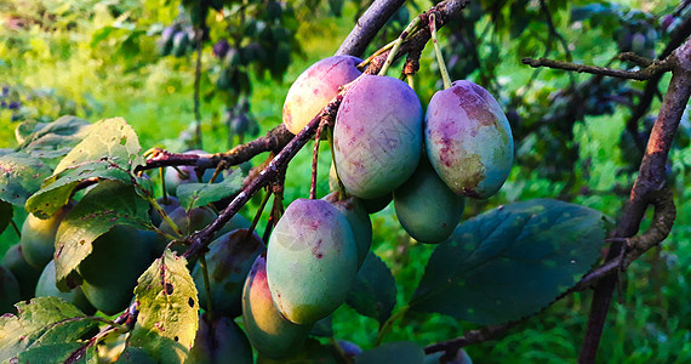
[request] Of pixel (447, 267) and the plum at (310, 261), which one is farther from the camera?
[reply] pixel (447, 267)
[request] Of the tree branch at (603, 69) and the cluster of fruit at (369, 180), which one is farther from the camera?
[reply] the tree branch
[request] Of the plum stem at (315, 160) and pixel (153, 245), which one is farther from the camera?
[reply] pixel (153, 245)
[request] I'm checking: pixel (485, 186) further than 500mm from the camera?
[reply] no
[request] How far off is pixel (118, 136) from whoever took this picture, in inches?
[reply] 14.1in
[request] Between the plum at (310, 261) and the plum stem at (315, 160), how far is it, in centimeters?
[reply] 3.7cm
